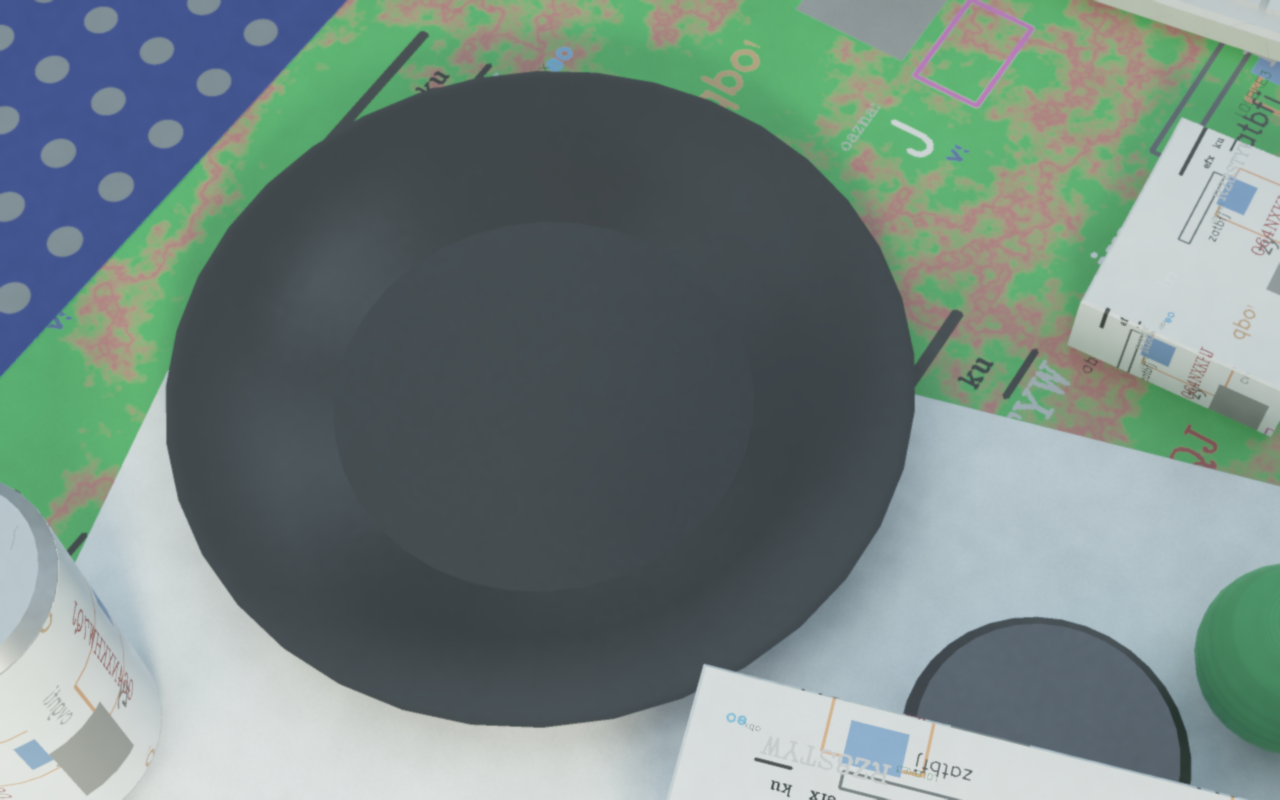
Seen from the camera, the plate @ <540, 399> lies at a depth of 675 millimeters.
Between the point at <31, 607> and the point at <874, 549>, the one more in the foreground is the point at <31, 607>.
Of the point at <11, 694> and the point at <514, 505>, the more remote from the camera is the point at <514, 505>.
The point at <810, 773> has a depth from the camera of 461 millimeters.
The Euclidean distance from the plate @ <540, 399> to the point at <514, 505> measures 41 millimeters.
Measured from the camera, the point at <901, 323> is 663 millimeters away.
